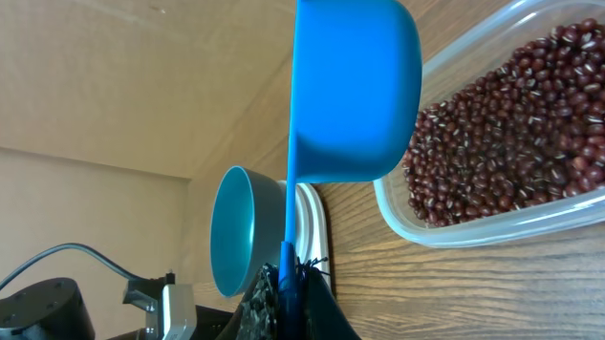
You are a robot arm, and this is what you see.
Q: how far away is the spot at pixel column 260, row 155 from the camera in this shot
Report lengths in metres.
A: Roughly 0.617 metres.
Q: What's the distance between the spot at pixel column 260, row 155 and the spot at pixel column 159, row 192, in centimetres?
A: Roughly 64.0 centimetres.
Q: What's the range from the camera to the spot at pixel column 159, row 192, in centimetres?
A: Roughly 108.5 centimetres.
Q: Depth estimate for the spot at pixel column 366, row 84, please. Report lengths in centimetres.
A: Roughly 10.3 centimetres.
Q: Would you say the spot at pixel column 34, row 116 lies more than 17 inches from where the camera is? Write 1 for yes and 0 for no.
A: 1
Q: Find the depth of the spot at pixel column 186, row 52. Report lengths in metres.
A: Roughly 0.561 metres.
